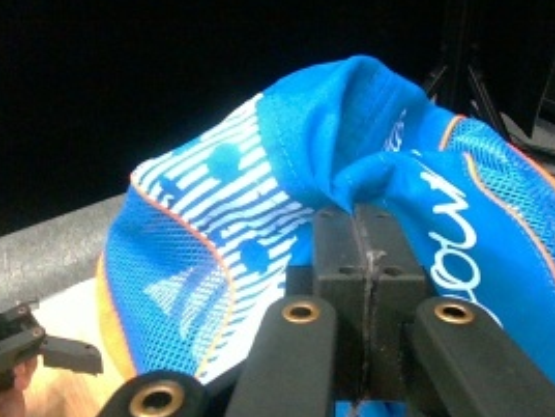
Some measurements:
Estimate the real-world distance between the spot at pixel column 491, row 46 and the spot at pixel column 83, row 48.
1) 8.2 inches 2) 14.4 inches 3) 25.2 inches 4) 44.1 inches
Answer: 4)
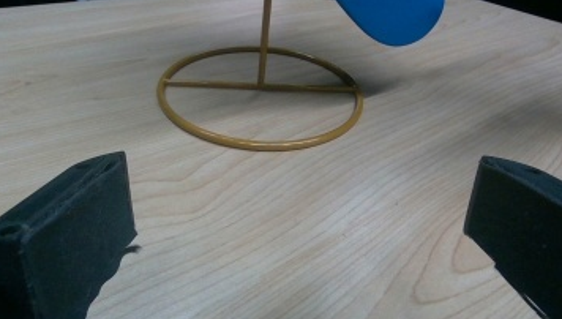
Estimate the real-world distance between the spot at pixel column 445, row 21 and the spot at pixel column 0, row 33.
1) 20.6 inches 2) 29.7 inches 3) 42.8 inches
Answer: 1)
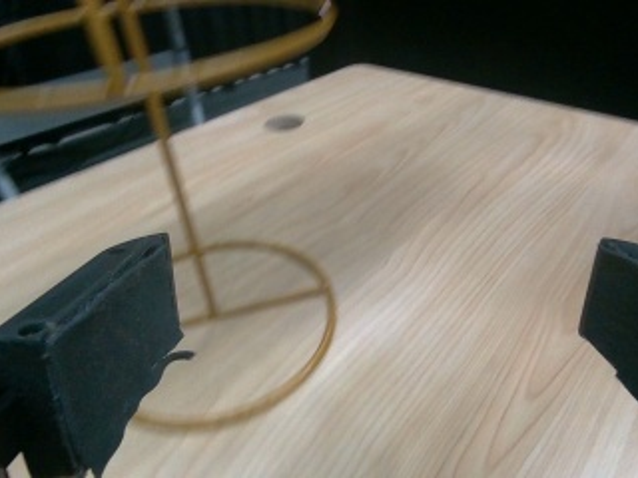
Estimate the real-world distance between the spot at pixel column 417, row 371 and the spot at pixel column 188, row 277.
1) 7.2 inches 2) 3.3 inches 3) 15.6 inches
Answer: 1)
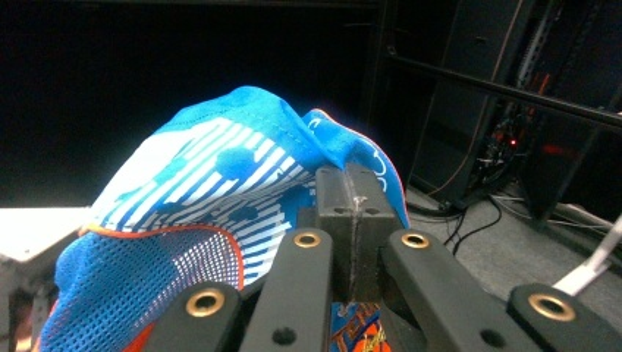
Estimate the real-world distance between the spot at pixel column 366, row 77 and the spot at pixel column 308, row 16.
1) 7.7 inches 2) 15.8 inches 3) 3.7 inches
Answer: 2)
